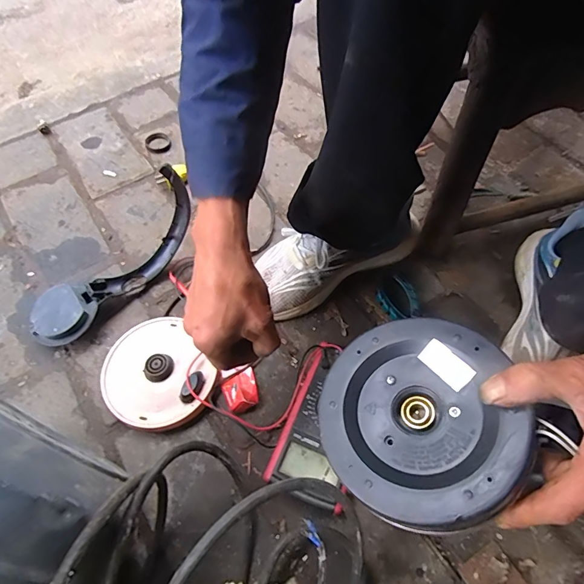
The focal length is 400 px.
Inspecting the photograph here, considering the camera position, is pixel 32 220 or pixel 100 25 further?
pixel 100 25

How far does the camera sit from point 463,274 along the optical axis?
0.611 metres

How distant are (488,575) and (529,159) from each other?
2.256ft

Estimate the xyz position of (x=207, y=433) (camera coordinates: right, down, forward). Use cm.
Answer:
(-10.3, 17.2, 49.2)

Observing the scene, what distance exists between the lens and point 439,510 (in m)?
0.258

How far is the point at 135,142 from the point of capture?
76.5 centimetres

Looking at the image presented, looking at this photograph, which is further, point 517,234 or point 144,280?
point 517,234

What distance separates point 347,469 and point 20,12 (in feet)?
6.033

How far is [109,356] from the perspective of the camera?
0.524m

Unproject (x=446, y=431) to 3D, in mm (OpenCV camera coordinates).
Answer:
(111, 100, 290)

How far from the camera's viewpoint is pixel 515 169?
737 mm

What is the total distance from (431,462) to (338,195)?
0.765 ft

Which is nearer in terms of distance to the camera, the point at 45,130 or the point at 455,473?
the point at 455,473

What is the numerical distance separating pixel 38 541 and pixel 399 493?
0.237 m

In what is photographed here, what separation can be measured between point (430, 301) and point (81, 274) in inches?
20.68

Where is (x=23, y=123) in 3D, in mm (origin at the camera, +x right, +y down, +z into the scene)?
(-544, -341, 816)

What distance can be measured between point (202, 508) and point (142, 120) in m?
0.712

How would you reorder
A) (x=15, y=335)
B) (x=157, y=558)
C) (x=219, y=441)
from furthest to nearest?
(x=15, y=335)
(x=219, y=441)
(x=157, y=558)

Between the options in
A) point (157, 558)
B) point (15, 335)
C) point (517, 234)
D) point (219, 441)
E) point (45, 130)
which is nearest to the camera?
point (157, 558)

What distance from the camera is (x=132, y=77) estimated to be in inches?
34.80

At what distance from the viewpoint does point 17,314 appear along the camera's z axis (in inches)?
22.99

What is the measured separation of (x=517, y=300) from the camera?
1.891 feet

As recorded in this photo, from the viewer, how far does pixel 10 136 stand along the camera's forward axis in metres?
0.799
